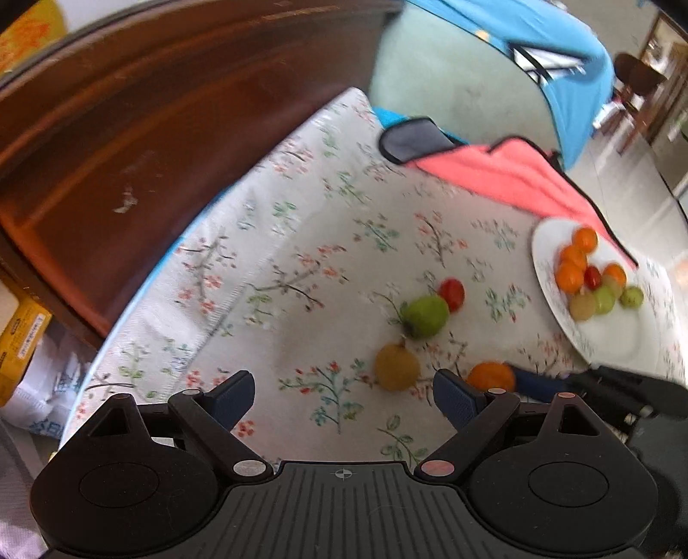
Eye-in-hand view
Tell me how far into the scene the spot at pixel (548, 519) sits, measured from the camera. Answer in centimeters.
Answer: around 3.7 cm
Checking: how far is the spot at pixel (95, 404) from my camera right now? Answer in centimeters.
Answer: around 14.3 cm
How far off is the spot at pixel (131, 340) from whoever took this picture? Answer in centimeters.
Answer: around 16.4 cm
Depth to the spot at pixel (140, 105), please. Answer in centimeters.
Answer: around 11.8 cm
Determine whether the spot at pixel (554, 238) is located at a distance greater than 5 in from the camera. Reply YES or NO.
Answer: YES
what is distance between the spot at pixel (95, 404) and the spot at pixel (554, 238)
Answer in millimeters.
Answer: around 422 mm
